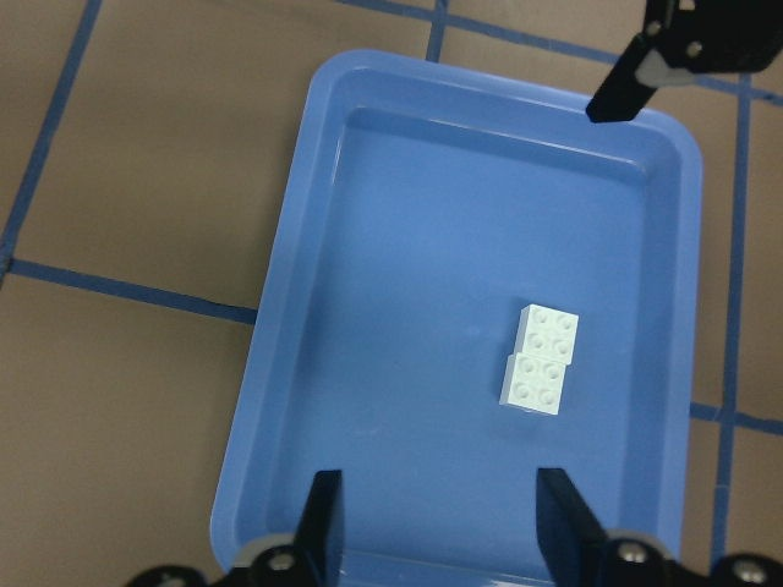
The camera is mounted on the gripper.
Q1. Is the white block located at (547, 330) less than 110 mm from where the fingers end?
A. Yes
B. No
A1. B

